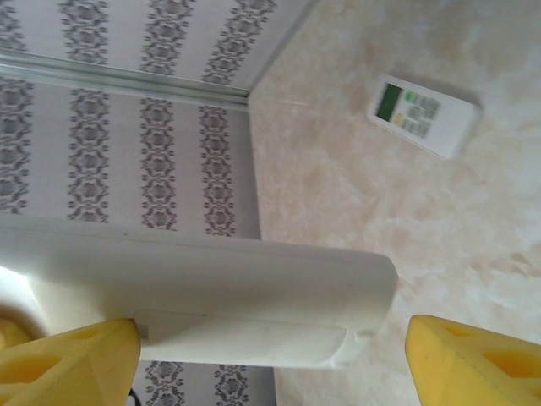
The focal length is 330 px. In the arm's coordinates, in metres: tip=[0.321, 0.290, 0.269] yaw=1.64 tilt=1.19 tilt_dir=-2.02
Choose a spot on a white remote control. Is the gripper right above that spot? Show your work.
White remote control: at (434, 120)
Going straight down, the gripper lands at: (272, 332)
Gap right in the picture ≈ -0.136 m, ignoring height (the point only appears right of the landing spot because of the viewpoint)
Gap up in the picture ≈ 0.126 m
Picture right, in the arm's axes = (cos(yaw), sin(yaw)) = (cos(1.64), sin(1.64)) = (-0.069, 0.998)
Picture up, in the arm's axes = (-sin(yaw), cos(yaw)) = (-0.998, -0.069)
Move = gap right × picture right + gap up × picture up = -0.136 × (-0.069, 0.998) + 0.126 × (-0.998, -0.069) = (-0.116, -0.144) m
Goal = tip + move = (0.321, 0.290) + (-0.116, -0.144) = (0.205, 0.146) m
Length of the move = √((-0.116)² + (-0.144)²) = 0.185 m
Lined up (within 0.02 m)? 0.185 ≥ 0.02, so no
